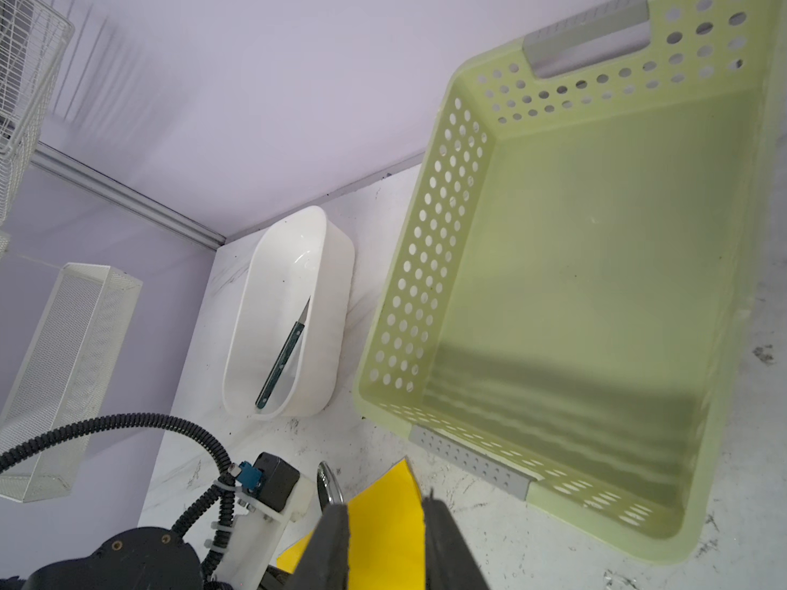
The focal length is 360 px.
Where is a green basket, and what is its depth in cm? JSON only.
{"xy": [554, 344], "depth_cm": 27.6}
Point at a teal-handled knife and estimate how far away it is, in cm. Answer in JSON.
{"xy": [277, 369], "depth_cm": 47.0}
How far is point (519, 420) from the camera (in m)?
0.277
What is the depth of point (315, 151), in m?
0.515
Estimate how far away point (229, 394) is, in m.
0.459
